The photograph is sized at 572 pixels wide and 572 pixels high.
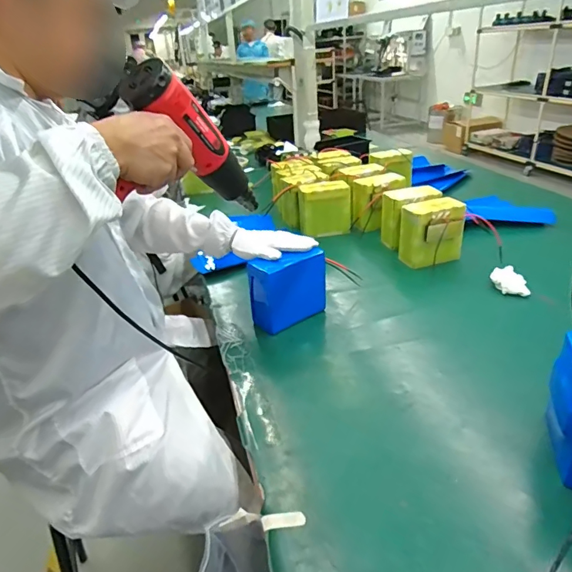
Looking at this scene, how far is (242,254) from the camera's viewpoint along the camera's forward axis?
91.9 cm

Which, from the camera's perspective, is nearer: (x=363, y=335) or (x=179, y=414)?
(x=179, y=414)

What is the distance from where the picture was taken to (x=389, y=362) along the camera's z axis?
817 millimetres

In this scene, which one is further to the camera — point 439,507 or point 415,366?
point 415,366

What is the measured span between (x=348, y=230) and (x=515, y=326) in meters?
0.562

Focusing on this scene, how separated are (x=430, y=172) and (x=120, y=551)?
69.48 inches

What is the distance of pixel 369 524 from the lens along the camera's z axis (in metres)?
0.536

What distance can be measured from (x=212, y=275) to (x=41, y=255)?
27.93 inches

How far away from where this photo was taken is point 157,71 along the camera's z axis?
525 millimetres

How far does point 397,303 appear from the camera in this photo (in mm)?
1059

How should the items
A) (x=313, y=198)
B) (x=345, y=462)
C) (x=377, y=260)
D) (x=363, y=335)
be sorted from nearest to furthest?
(x=345, y=462) < (x=363, y=335) < (x=377, y=260) < (x=313, y=198)

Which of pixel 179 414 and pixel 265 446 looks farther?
pixel 179 414

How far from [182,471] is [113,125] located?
51.5 centimetres

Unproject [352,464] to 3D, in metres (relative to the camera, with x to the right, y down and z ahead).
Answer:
(0.092, 0.246, 0.619)

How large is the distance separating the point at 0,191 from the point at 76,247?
0.252 feet

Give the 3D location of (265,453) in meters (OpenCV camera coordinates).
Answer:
(-0.029, 0.236, 0.632)

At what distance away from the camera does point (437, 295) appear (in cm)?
106.1

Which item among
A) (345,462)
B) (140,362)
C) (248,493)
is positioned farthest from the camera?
(140,362)

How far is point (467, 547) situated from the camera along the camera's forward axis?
509 mm

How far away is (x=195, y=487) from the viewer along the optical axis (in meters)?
0.699

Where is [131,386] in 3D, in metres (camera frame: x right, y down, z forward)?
(-0.257, 0.168, 0.749)

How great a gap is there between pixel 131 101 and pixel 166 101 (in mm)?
40

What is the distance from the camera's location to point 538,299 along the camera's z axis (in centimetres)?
98.7
